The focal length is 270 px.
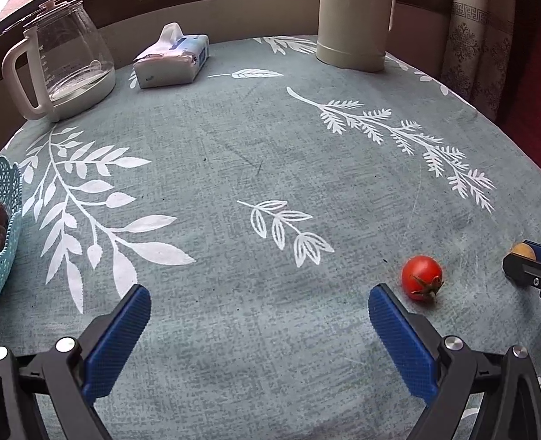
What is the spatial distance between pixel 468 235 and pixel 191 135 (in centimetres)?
27.3

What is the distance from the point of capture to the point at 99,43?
30.9 centimetres

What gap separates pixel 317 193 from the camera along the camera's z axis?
206 mm

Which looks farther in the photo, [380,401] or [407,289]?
[407,289]

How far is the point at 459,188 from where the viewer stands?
0.209m

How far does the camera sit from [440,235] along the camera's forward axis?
17.9cm

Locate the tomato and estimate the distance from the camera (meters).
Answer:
(421,277), 0.139 meters

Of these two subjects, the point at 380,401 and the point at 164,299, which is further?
the point at 164,299

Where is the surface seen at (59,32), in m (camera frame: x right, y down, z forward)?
(-0.315, -0.282, 0.238)

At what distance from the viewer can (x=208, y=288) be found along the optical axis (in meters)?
0.159

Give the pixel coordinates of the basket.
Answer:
(2, 182)

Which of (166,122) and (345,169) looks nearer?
(345,169)

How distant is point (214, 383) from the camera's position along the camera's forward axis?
121 mm

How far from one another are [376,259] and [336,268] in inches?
1.12

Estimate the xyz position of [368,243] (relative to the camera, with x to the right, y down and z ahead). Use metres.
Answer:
(0.067, 0.016, 0.176)

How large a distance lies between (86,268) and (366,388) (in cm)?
19.6

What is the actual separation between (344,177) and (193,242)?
13.0 cm

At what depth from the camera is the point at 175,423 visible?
0.339 feet

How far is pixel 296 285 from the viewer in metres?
0.160
